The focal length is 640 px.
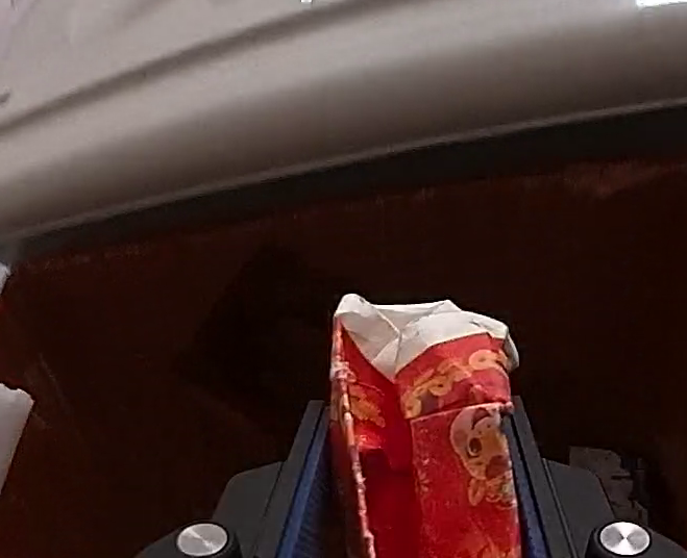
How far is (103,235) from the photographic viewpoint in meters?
0.31

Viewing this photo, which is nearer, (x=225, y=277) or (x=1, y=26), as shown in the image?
(x=225, y=277)

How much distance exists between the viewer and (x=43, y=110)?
0.32 meters

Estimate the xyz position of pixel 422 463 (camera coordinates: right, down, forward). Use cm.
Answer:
(1.2, 3.0, 9.9)

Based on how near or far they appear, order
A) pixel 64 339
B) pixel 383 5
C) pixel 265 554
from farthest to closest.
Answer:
pixel 64 339, pixel 383 5, pixel 265 554

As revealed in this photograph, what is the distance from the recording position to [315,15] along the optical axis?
0.819 ft

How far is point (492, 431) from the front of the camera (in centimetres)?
9.7

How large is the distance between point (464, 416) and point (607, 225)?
0.503 ft

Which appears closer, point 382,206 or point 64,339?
point 382,206

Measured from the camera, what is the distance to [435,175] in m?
0.24

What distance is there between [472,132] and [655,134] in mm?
71

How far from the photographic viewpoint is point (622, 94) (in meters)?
0.18

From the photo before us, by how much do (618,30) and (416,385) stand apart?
0.445ft

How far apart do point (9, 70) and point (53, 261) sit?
164 mm

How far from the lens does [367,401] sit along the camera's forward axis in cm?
10.9

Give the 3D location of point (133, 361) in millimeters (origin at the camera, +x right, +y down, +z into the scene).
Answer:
(-129, 51, 377)

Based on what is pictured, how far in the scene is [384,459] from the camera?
0.336 ft

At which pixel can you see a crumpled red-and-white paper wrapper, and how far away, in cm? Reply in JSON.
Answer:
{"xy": [443, 513], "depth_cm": 9.3}
